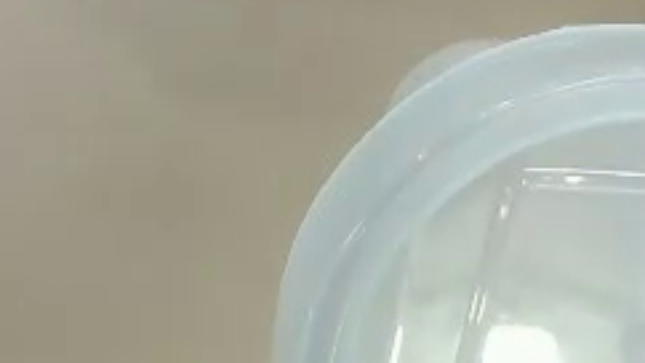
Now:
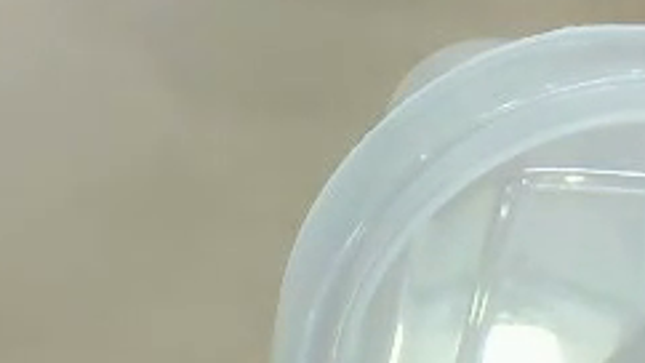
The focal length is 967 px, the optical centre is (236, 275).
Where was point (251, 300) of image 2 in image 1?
[251, 302]
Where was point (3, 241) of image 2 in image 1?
[3, 243]
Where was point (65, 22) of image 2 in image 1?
[65, 25]
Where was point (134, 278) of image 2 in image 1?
[134, 280]
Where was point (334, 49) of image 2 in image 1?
[333, 52]
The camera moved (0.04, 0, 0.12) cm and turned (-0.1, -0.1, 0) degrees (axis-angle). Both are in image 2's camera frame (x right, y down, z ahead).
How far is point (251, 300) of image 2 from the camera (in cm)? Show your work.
In image 1: (251, 302)
Lens distortion: small
With the camera's turn undone = (251, 302) rotated by (0.1, 0.1, 0) degrees = (253, 300)
Shift in x = 253 - 251 = 2 px, too small to triangulate
Depth by eye ≈ 38.9 cm
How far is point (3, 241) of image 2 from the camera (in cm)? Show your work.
In image 1: (3, 243)
Lens distortion: small
With the camera's turn undone = (3, 243) rotated by (0.1, 0.1, 0) degrees = (5, 241)
Shift in x = 5 - 3 = 2 px, too small to triangulate
Depth by eye ≈ 37.7 cm
